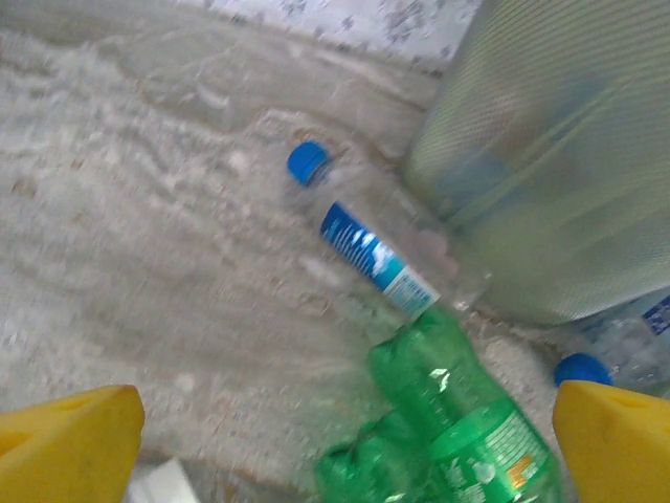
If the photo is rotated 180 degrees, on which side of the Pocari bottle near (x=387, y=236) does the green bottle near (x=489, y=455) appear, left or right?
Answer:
left
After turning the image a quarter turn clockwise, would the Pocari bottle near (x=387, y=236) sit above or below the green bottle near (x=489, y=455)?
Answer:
above
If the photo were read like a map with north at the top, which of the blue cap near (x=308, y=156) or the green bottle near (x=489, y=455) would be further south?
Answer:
the green bottle
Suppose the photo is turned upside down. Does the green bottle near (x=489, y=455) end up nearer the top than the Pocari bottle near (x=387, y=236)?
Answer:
yes
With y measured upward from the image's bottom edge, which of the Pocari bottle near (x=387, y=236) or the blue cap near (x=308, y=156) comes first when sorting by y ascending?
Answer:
the Pocari bottle
